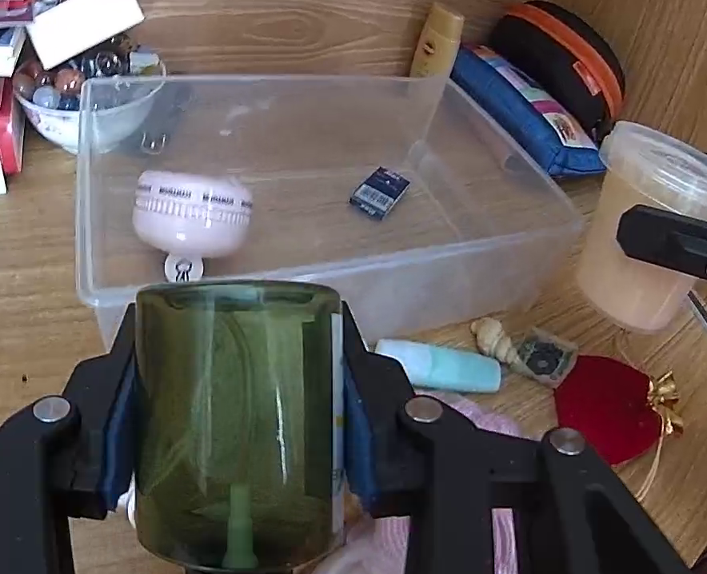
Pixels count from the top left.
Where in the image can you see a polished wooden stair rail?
not found
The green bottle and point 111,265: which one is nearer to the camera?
the green bottle
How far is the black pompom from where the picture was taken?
not in view
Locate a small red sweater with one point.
not visible
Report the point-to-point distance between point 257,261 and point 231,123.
9.3 centimetres
